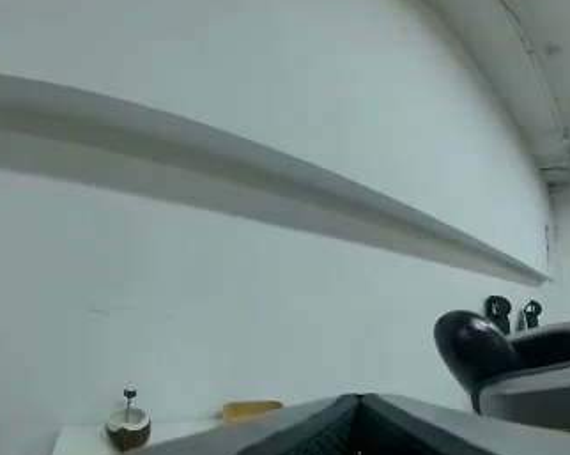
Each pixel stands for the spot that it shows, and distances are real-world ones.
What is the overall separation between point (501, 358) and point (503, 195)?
97.92 inches

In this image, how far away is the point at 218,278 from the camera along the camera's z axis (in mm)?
852

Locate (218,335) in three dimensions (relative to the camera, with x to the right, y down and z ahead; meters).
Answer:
(-0.217, 0.329, 0.808)

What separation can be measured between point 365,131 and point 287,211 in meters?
0.53

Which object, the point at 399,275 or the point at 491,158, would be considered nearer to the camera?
the point at 399,275

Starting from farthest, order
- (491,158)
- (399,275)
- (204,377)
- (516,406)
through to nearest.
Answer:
(491,158) > (399,275) > (204,377) > (516,406)

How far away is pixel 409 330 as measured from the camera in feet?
3.85

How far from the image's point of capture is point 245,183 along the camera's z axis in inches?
37.96

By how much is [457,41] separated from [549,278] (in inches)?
126.51

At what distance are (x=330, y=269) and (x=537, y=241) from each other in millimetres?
2841

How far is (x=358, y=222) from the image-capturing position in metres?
1.16

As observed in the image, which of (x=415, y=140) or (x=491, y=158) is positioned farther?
(x=491, y=158)

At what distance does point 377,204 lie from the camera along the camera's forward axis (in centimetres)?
114.3

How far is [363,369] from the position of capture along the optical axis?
1005mm

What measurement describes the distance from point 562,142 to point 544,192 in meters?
0.80

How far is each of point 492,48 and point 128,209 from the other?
3006 mm

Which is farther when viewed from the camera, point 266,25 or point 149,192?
point 266,25

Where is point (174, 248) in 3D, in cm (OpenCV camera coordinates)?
(-33.5, 5.8, 81.5)

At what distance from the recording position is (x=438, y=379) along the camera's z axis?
3.944 ft

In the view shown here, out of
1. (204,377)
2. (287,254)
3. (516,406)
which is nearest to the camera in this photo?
(516,406)

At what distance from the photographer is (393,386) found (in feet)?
3.46

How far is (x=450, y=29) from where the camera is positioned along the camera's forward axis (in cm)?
180.6

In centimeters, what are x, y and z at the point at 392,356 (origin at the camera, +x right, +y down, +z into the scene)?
(48.5, 61.0, 108.9)
